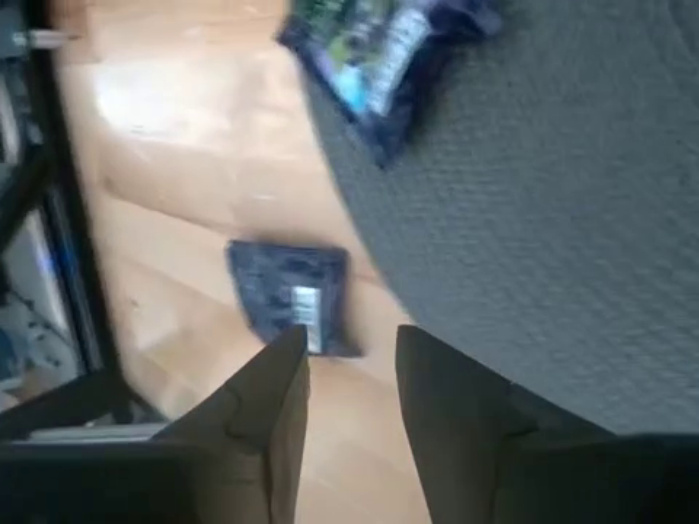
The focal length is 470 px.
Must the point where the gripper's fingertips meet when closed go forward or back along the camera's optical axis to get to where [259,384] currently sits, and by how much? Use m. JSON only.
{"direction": "back", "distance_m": 0.037}

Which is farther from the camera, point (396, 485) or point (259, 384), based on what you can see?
point (396, 485)

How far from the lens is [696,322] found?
0.421 ft

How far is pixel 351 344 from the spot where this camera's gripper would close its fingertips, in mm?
110

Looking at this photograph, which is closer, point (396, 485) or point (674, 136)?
point (674, 136)

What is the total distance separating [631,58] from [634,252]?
49 mm

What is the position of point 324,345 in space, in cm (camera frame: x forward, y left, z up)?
(21.1, 1.2, -3.7)

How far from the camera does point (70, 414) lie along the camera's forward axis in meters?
0.41

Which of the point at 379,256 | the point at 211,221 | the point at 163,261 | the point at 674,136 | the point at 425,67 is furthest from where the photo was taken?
the point at 163,261

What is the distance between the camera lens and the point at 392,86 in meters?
0.14

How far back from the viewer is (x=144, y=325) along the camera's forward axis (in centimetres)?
37.3

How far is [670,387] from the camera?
0.14 metres

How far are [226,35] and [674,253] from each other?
19.0cm

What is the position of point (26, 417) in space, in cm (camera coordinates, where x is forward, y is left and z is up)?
(38.2, 27.9, -13.4)

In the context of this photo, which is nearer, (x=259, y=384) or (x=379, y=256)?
(x=259, y=384)

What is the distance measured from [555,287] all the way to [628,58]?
6.4 cm

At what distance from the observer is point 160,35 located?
9.49 inches

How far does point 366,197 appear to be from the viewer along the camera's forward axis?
183mm

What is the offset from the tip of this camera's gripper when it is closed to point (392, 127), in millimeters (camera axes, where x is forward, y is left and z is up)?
(42, -12, 62)

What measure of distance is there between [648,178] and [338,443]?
0.619ft

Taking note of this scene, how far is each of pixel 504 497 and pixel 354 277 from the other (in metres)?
0.14

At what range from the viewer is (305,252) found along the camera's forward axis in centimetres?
21.0

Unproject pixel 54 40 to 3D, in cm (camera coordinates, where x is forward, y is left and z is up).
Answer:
(31.6, 20.9, 15.7)

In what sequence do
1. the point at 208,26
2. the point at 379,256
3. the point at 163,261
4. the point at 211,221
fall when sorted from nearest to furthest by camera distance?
1. the point at 379,256
2. the point at 208,26
3. the point at 211,221
4. the point at 163,261

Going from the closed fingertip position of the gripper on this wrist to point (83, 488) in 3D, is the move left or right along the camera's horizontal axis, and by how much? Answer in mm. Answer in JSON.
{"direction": "left", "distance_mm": 21}

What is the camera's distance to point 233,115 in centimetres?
22.2

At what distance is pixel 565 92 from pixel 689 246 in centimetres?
5.0
